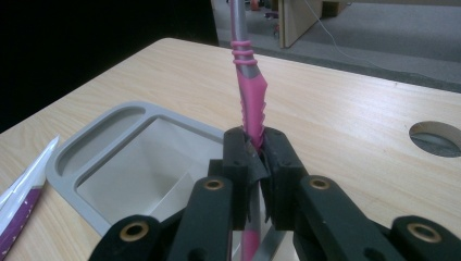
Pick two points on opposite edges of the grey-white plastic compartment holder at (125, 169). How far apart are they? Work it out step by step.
True size ≈ 7.7 cm
Edges: (83, 215), (183, 115)
Apparent size = √((183 − 83)² + (215 − 115)²) = 141 px
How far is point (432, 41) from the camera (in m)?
1.54
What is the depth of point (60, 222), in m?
0.25
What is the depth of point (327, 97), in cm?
31.3
